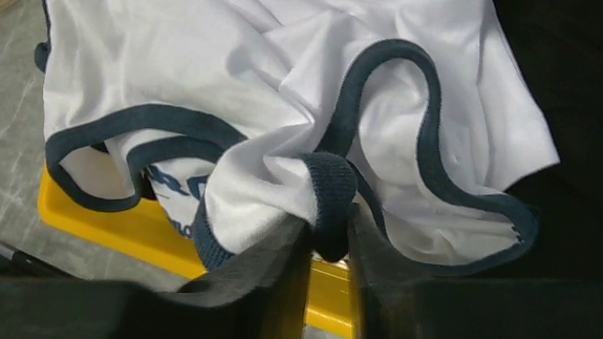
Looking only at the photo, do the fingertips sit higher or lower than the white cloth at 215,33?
In the photo, the fingertips appear lower than the white cloth at 215,33.
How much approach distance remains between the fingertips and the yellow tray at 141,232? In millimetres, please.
That'd be 77 millimetres.
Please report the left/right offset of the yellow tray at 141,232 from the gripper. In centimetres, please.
It comes to 15.0 centimetres left.
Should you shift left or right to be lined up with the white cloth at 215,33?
I'd say left.
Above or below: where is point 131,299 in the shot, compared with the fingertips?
Point 131,299 appears below the fingertips in the shot.
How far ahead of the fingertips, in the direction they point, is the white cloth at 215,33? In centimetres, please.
Something like 9.6 centimetres.
